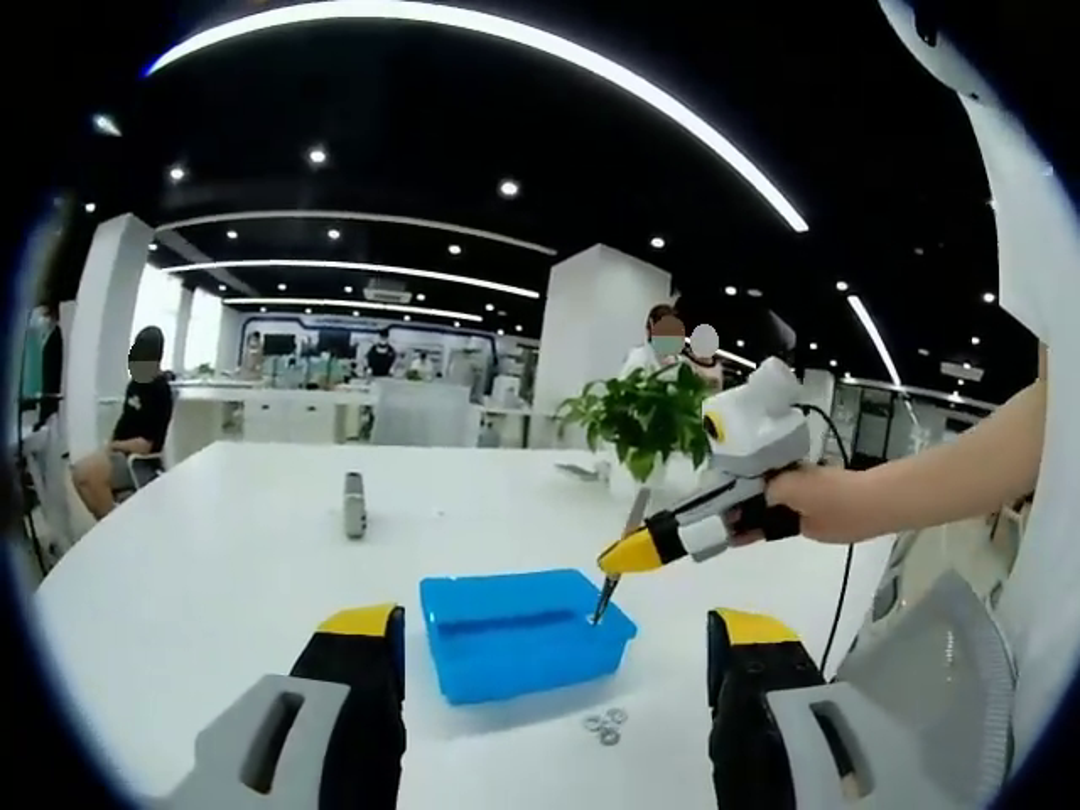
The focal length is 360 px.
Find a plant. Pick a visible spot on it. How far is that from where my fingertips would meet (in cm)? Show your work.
Where the fingertips would meet: at (570, 603), depth: about 11.6 cm
Plant: at (647, 414), depth: about 71.1 cm
Ahead = object depth - fingertip depth = 71.1 - 11.6 = 59.5 cm
Right of the fingertips: about 17.3 cm
Down from the fingertips: about -10.5 cm
Distance = sqrt(ahead^2 + right^2 + down^2) = sqrt(59.5^2 + 17.3^2 + (-10.5)^2) = 62.8 cm
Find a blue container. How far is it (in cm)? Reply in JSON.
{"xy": [508, 633], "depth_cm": 31.1}
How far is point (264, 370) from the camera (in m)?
3.604
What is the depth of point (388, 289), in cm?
440.2
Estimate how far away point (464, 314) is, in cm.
476.6
